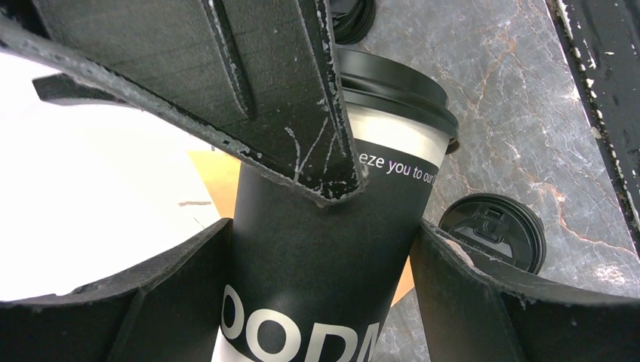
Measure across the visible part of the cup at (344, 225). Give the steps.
Real span ≈ 6.6 cm
Edges: (239, 183), (408, 251)
Apparent span = √((408 - 239)² + (251 - 183)²) = 182 px
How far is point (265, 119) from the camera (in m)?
0.079
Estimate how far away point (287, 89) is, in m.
0.078
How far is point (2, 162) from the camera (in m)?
0.555
